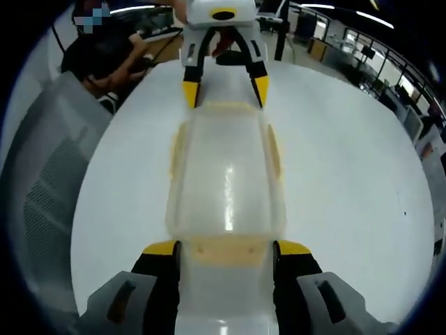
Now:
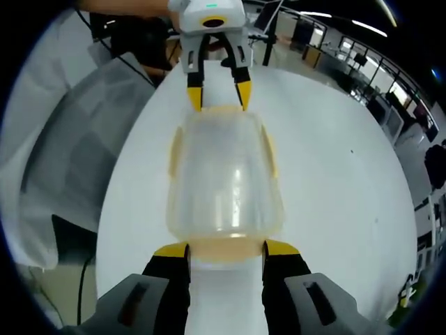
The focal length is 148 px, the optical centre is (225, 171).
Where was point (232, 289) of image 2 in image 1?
out of view
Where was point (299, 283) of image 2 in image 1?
on the gripper
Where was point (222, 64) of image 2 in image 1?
[218, 61]
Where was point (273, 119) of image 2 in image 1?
[319, 190]
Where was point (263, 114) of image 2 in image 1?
[302, 180]
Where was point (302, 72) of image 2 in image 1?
[310, 66]
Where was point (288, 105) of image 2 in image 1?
[335, 142]
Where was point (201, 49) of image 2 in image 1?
moved
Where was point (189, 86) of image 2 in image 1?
moved
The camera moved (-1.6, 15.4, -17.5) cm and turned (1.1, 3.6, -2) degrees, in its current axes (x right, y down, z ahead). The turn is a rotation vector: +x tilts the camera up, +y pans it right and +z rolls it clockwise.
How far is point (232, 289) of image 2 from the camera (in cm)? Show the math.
Match in image 1: out of view, so can't triangulate
Depth by eye ≈ 15.6 cm
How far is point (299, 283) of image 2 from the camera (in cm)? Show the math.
Match in image 1: it moves with the camera, so can't triangulate
Depth by eye ≈ 4.8 cm
